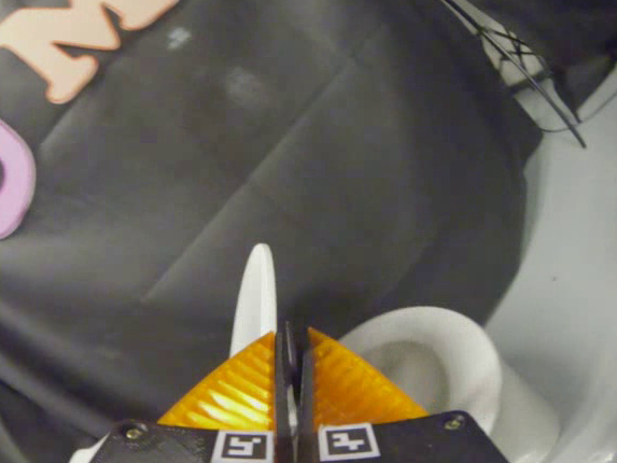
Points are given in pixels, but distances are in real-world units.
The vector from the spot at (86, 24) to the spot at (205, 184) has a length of 48 cm.
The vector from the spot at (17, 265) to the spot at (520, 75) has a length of 142 cm.
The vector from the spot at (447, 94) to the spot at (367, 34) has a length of 24 cm.
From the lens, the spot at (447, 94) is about 71 cm away.
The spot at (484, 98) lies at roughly 76 cm from the camera.
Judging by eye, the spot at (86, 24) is 49 cm from the camera.
